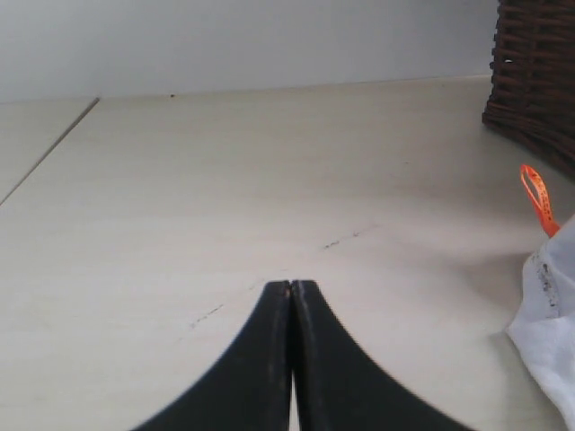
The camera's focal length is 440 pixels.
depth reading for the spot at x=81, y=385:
291 millimeters
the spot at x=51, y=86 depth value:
681 millimeters
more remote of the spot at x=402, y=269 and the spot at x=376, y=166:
the spot at x=376, y=166
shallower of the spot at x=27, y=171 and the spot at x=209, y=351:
the spot at x=209, y=351
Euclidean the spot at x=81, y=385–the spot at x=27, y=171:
321 millimeters
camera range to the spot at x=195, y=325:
323 millimeters
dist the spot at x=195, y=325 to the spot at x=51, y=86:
530 millimeters
